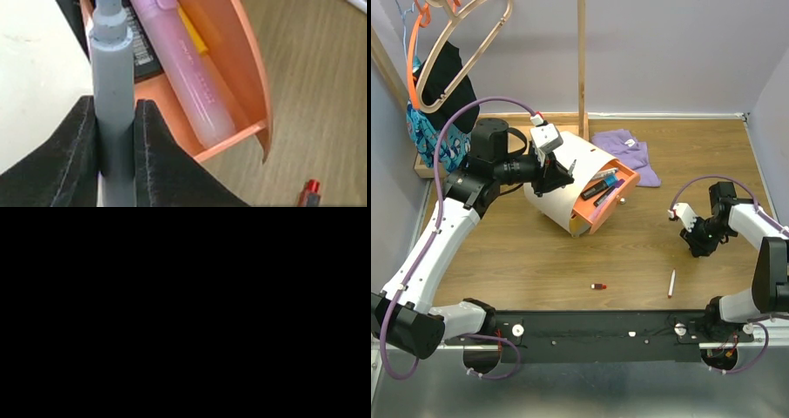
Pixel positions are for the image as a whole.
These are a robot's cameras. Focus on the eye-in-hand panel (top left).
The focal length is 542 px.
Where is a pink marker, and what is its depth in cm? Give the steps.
Pixel: (173, 43)
Edges: (155, 49), (188, 33)
Size in the image = sqrt((188 - 155)^2 + (49 - 33)^2) = 37 px
True size: about 1.9 cm
Distance = focal length * true size / size in the image = 542 * 1.9 / 37 = 27.8 cm
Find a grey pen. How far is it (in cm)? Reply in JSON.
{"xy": [112, 84], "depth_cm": 11.7}
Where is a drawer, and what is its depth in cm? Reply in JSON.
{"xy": [237, 29], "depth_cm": 24.5}
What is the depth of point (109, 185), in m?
0.139
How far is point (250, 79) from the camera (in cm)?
25.7
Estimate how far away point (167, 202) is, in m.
0.079
